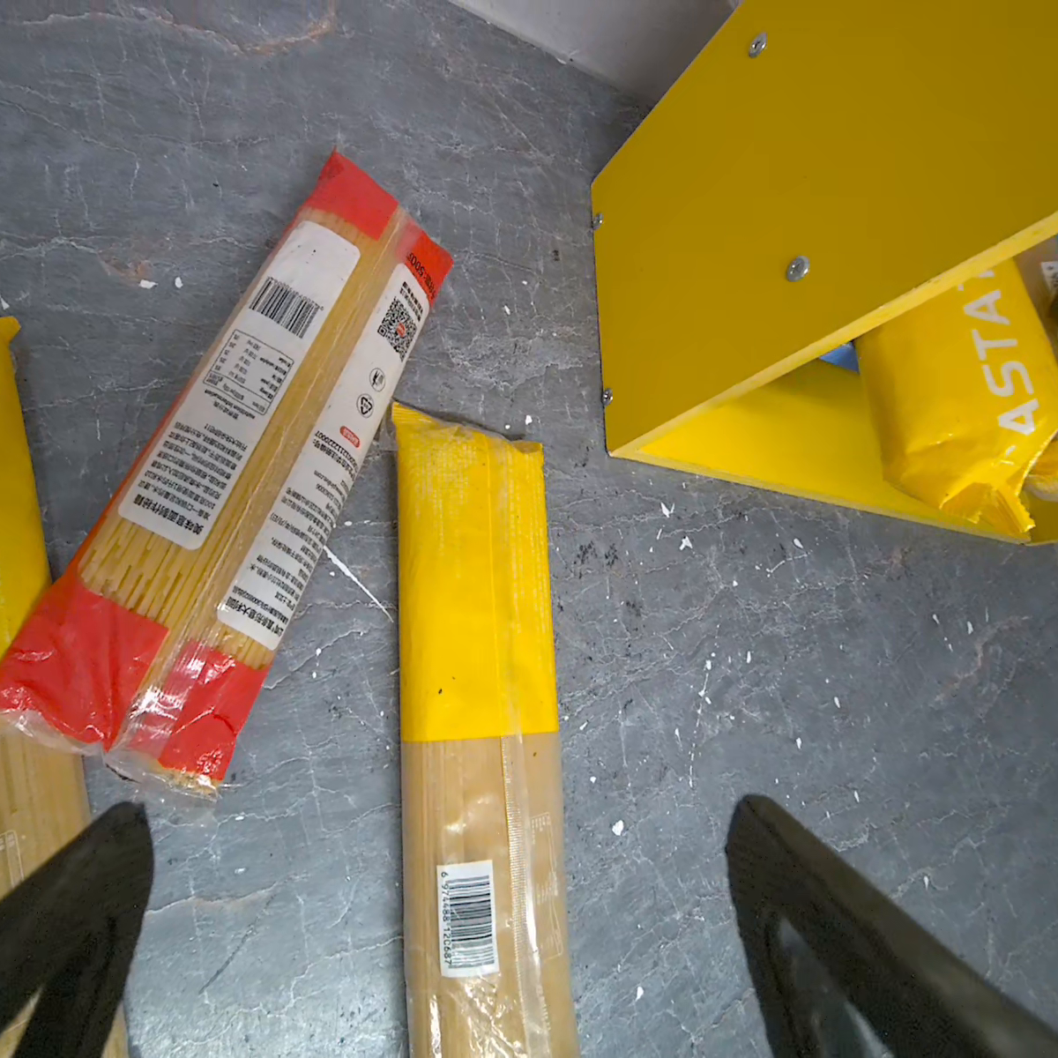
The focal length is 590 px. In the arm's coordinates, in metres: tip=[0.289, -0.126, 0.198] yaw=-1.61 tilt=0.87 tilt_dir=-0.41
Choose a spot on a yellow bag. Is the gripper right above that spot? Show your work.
Yellow bag: at (477, 642)
Going straight down, the gripper lands at: (264, 765)
Gap right in the image ≈ 0.091 m
Gap up in the image ≈ 0.050 m
Image right, in the arm's axes = (cos(yaw), sin(yaw)) = (cos(-1.61), sin(-1.61)) = (-0.039, -0.999)
Image up, in the arm's axes = (-sin(yaw), cos(yaw)) = (0.999, -0.039)
Move = gap right × image right + gap up × image up = 0.091 × (-0.039, -0.999) + 0.050 × (0.999, -0.039) = (0.046, -0.093) m
Goal = tip + move = (0.289, -0.126) + (0.046, -0.093) = (0.335, -0.219) m
Length of the move = √(0.046² + (-0.093)²) = 0.104 m
Lined up (within 0.02 m)? 0.104 ≥ 0.02, so no
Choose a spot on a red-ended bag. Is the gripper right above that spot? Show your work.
Red-ended bag: at (239, 477)
Going straight down, the gripper lands at: (264, 765)
Gap right in the image ≈ -0.024 m
Gap up in the image ≈ 0.110 m
Image right, in the arm's axes = (cos(yaw), sin(yaw)) = (cos(-1.61), sin(-1.61)) = (-0.039, -0.999)
Image up, in the arm's axes = (-sin(yaw), cos(yaw)) = (0.999, -0.039)
Move = gap right × image right + gap up × image up = -0.024 × (-0.039, -0.999) + 0.110 × (0.999, -0.039) = (0.111, 0.020) m
Goal = tip + move = (0.289, -0.126) + (0.111, 0.020) = (0.400, -0.106) m
Length of the move = √(0.111² + 0.020²) = 0.113 m
Lined up (within 0.02 m)? 0.113 ≥ 0.02, so no
